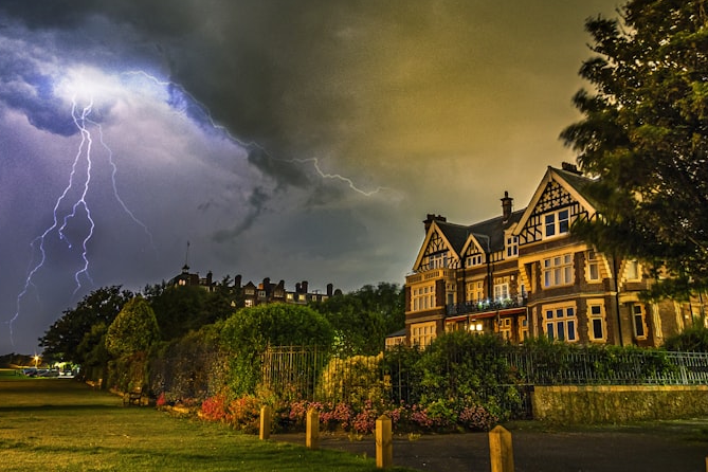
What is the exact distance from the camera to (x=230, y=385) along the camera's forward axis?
17862 millimetres

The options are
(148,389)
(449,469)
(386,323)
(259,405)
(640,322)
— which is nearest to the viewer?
(449,469)

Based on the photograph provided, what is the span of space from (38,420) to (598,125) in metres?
17.4

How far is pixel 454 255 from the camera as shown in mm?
48163

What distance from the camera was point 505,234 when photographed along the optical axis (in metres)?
43.3

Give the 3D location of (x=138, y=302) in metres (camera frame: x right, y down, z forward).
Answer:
(-13.21, 4.02, 35.50)

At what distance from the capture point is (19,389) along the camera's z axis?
3921cm

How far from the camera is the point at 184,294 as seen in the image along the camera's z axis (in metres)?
57.4

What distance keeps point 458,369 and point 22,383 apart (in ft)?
166

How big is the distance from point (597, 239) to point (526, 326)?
88.6 feet

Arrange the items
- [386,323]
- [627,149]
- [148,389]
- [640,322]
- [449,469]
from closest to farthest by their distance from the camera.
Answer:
[449,469] → [627,149] → [148,389] → [640,322] → [386,323]

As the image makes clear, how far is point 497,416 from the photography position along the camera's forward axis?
1689 cm

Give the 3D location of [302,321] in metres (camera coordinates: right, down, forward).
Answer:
(-1.56, 2.48, 17.53)

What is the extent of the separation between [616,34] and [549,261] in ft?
87.1

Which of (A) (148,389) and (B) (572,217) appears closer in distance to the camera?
(A) (148,389)

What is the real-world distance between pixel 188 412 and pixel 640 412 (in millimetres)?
14622

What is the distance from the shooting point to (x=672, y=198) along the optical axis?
12388mm

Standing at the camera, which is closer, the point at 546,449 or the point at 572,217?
the point at 546,449

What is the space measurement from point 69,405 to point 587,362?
20.1m

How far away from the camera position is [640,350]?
22.1 metres

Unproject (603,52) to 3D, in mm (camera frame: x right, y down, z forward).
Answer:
(5986, -4446, 14402)

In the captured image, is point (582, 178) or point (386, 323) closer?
point (582, 178)

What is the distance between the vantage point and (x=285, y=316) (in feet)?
57.5
